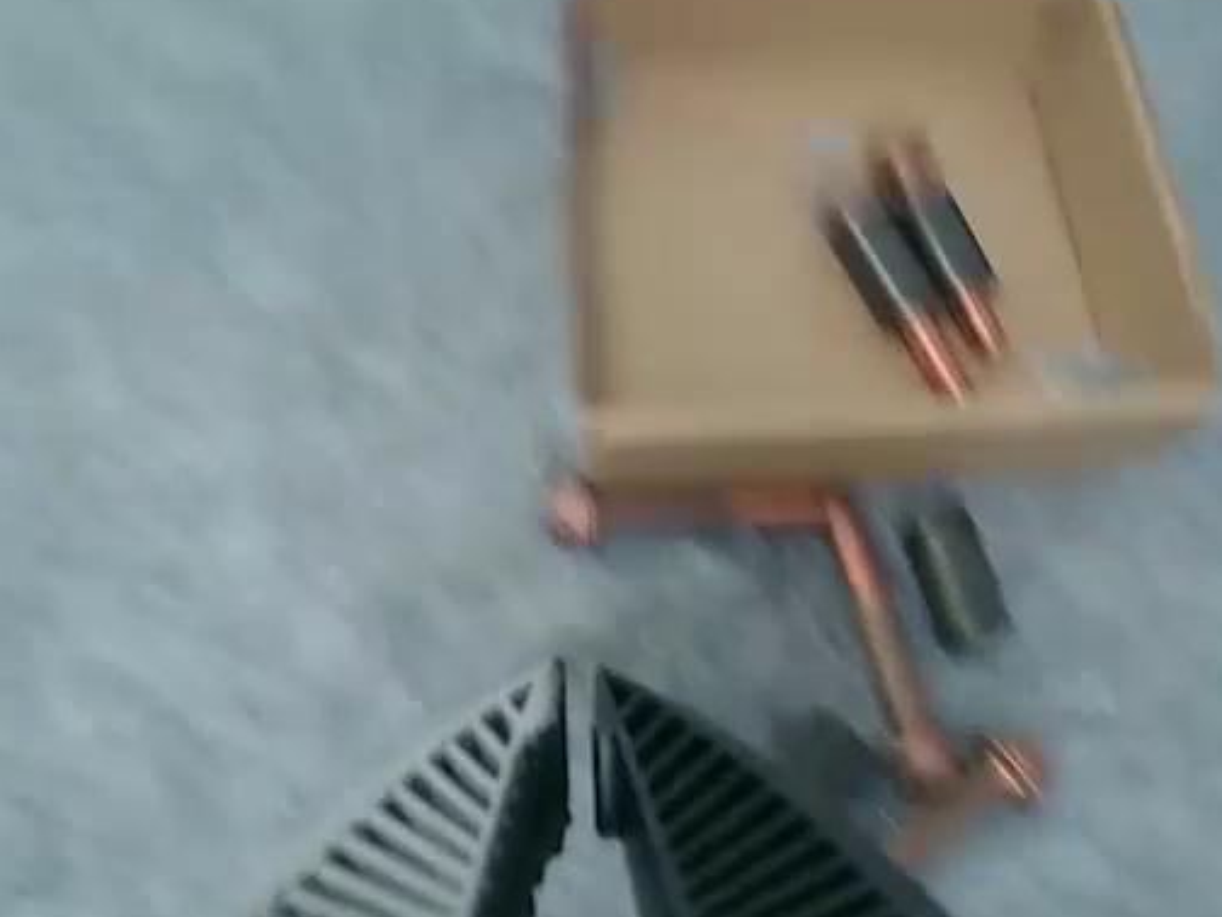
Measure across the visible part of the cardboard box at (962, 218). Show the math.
Physical size ~ 16.1 cm
Edges: (576, 224), (1179, 215)
Size in pixels = sqrt((1179 - 576)**2 + (224 - 215)**2) = 603 px
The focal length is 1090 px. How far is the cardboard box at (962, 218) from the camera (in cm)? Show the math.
Depth = focal length * physical size / size in pixels = 1090 * 16.1 / 603 = 29.1 cm
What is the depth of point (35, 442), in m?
0.275
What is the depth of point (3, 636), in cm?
25.4
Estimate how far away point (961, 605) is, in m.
0.267
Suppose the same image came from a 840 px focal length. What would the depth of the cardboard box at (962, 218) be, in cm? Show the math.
Depth = focal length * physical size / size in pixels = 840 * 16.1 / 603 = 22.4 cm
